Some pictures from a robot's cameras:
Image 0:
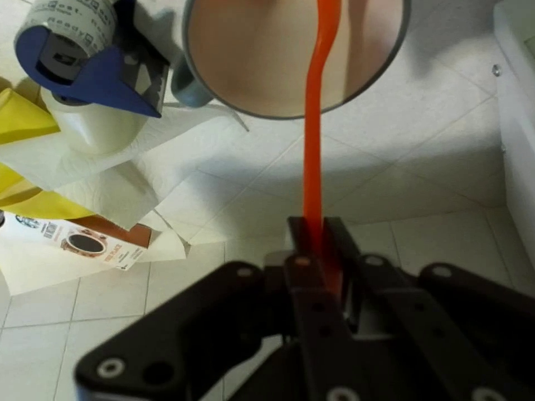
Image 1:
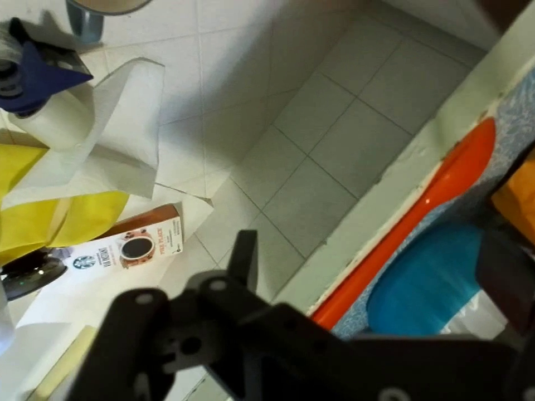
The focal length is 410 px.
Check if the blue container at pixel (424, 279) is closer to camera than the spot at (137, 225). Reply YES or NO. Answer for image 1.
YES
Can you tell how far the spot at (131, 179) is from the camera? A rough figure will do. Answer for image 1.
50 centimeters
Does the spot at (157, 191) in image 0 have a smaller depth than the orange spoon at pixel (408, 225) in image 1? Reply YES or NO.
NO
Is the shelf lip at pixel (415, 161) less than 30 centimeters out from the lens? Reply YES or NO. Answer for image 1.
YES
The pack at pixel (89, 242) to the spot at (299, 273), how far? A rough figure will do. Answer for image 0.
44 centimeters
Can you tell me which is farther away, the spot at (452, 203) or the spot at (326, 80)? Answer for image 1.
the spot at (326, 80)
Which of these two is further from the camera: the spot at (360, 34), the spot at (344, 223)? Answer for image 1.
the spot at (360, 34)
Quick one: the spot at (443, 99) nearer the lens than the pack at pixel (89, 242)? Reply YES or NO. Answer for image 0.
YES
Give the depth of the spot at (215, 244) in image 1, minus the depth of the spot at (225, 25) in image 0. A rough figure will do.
46 centimeters
